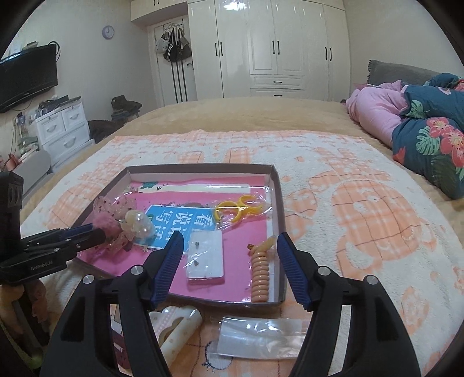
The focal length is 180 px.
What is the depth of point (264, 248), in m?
0.185
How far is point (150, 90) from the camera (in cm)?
264.8
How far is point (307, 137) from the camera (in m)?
0.495
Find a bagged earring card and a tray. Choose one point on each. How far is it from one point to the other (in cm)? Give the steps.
Bagged earring card: pixel (204, 255), depth ≈ 18.7 cm
Tray: pixel (278, 203), depth ≈ 22.9 cm
Difference in the image plane ≈ 10.7 cm
Depth difference = 22.9 − 18.7 = 4.2 cm
Total distance = √(difference in the image plane² + depth difference²) = √(10.7² + 4.2²) = 11.5 cm
